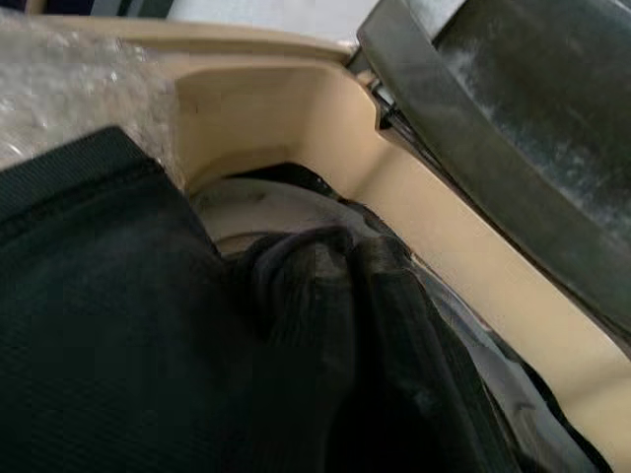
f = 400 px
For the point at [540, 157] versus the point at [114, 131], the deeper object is the point at [540, 157].
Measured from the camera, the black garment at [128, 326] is 7.9 cm away.
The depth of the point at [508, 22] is 31.1 cm.
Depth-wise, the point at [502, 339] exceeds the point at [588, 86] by 6.9 cm.
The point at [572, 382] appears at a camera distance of 36.3 cm.
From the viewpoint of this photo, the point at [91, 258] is 8.4 cm away.
